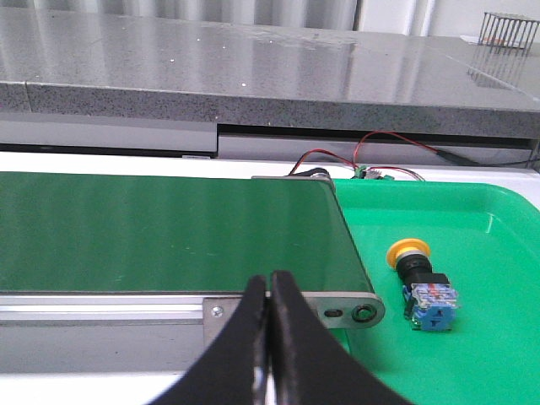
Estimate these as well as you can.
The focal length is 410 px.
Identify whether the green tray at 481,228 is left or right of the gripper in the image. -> Right
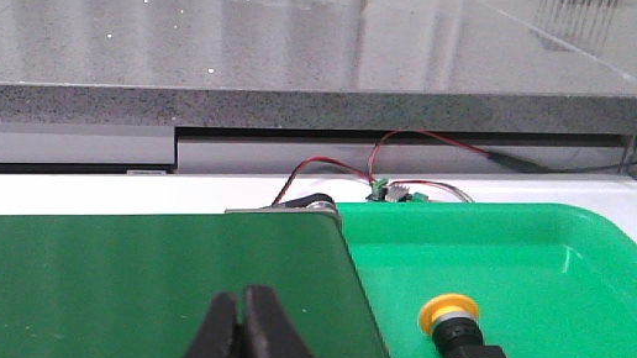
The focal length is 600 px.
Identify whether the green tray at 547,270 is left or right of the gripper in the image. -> Right
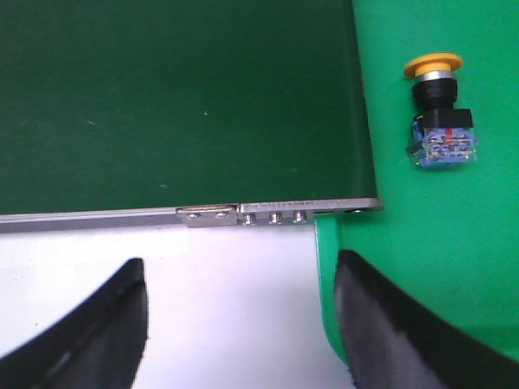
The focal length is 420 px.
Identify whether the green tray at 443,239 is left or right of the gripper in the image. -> Right
